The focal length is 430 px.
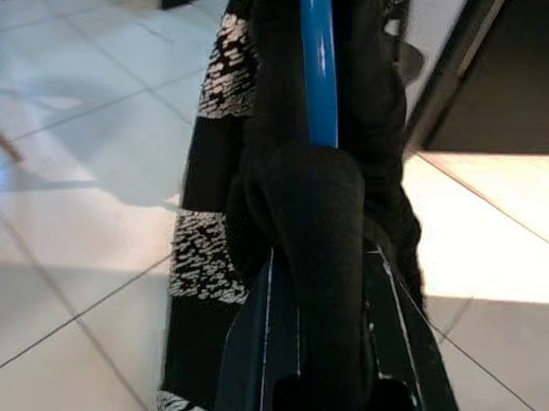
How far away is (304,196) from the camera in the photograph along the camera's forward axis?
72mm

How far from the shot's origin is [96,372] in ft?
2.85

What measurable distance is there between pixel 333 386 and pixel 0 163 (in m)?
1.32

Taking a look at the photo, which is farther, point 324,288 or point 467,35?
point 467,35

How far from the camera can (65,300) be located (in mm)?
945

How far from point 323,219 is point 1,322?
1.03 meters

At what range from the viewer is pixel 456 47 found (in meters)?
0.99

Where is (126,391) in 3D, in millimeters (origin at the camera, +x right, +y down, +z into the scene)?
(-288, 362, 855)

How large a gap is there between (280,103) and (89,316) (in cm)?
94.8

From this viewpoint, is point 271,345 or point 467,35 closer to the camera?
point 271,345

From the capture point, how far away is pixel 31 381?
84.3 centimetres

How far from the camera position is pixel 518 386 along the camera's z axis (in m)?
0.98

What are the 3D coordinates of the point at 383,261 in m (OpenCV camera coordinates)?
(0.021, 0.011, 0.084)

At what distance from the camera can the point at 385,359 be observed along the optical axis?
0.07m

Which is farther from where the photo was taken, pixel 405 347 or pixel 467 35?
pixel 467 35

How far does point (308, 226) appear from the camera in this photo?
0.07 m

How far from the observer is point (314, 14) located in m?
0.09

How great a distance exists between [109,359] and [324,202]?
3.075 ft

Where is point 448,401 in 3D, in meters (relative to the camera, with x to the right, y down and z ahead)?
(0.025, 0.028, 0.061)
